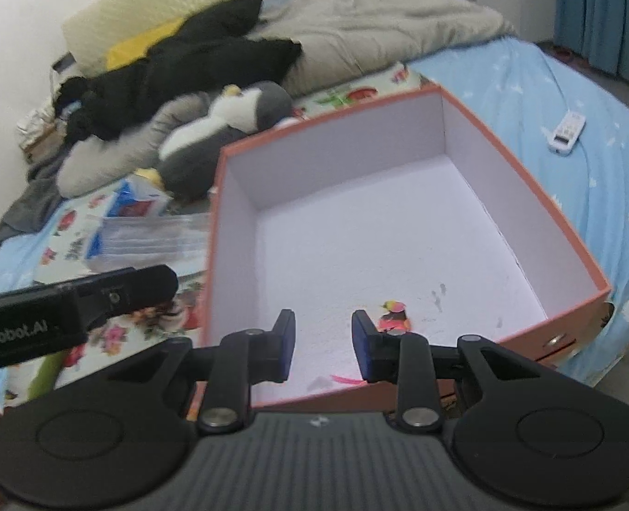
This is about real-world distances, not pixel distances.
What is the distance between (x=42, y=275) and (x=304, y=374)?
0.62 meters

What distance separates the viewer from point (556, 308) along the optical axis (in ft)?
0.86

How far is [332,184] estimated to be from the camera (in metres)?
0.50

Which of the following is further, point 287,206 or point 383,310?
point 287,206

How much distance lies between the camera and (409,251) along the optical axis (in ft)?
1.30

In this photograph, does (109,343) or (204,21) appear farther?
(204,21)

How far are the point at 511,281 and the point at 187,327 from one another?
1.300ft

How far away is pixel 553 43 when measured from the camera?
158.7 centimetres

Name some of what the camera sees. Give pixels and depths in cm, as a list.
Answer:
- box [329, 118]: 42.1 cm
- remote [568, 131]: 42.6 cm

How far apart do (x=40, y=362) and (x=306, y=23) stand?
3.426ft

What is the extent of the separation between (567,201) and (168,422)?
48.7 cm

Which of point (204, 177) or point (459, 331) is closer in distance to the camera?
point (459, 331)

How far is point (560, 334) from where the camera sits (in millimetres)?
206

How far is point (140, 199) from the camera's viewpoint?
17.20 inches

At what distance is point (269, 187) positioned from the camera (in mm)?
486

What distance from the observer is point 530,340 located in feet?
0.64

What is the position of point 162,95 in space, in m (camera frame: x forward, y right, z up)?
(0.689, -0.363, 0.371)

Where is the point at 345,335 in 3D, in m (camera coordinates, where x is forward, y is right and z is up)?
(0.354, 0.033, -0.085)
